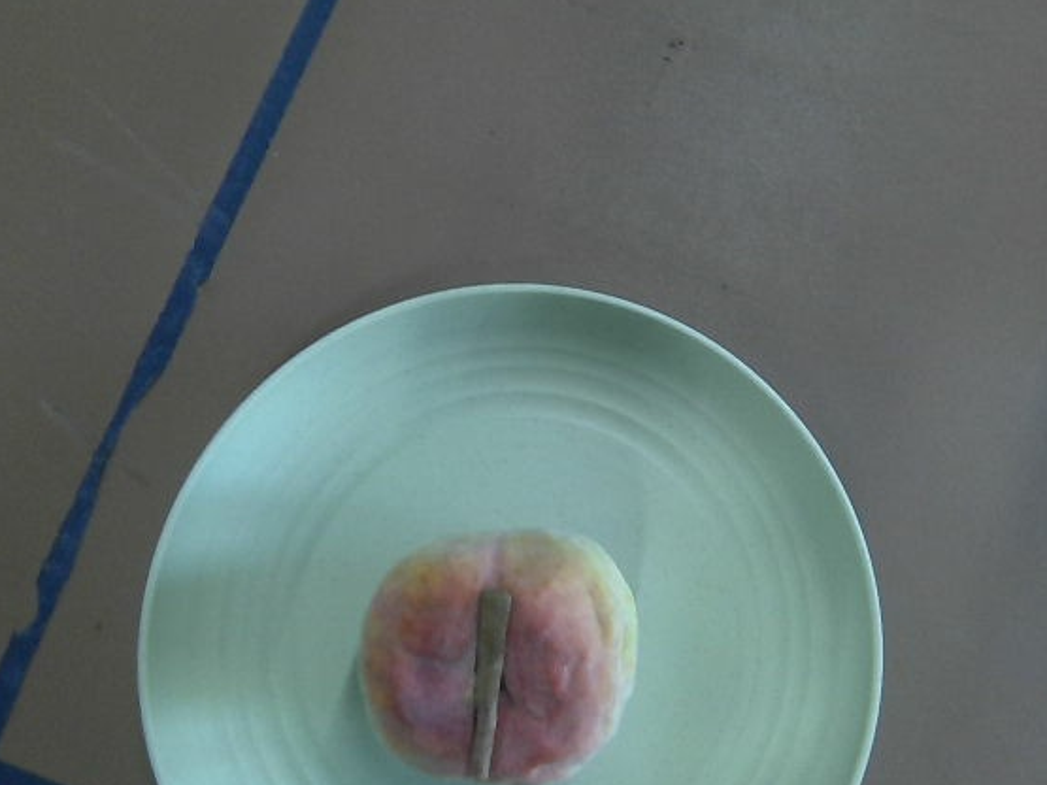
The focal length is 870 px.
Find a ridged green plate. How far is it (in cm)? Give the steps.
Position in the image: (483, 406)
Endpoints: (149, 584), (872, 584)
Span in the image = 872 − 149 = 723 px
Real span ≈ 22.4 cm
Depth = focal length × real span / span in the image = 870 × 22.4 / 723 = 27.0 cm
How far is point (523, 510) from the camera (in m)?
0.294
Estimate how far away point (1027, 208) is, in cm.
31.7
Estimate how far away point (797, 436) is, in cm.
28.0
